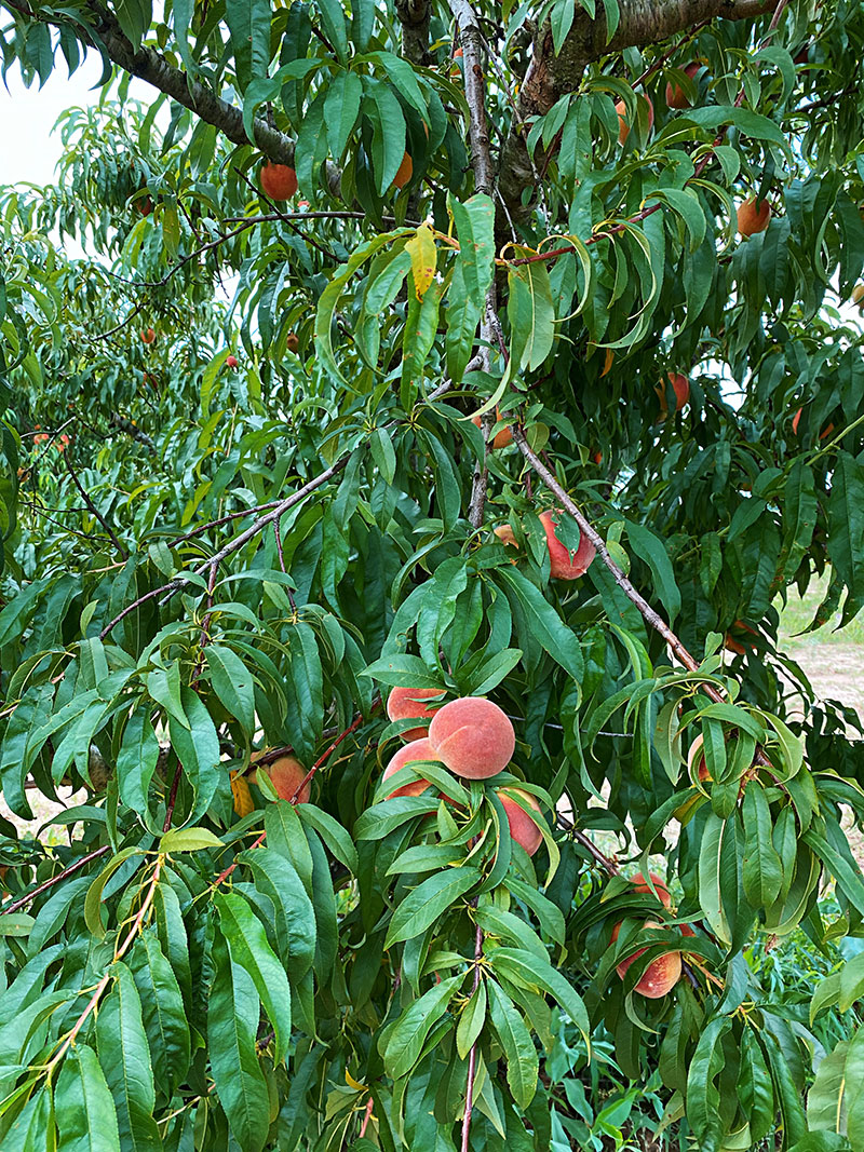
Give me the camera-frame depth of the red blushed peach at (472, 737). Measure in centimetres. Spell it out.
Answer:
ninety-six centimetres
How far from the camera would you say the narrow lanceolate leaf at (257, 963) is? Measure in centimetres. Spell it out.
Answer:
eighty-two centimetres
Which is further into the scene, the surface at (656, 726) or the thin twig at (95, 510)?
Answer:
the thin twig at (95, 510)
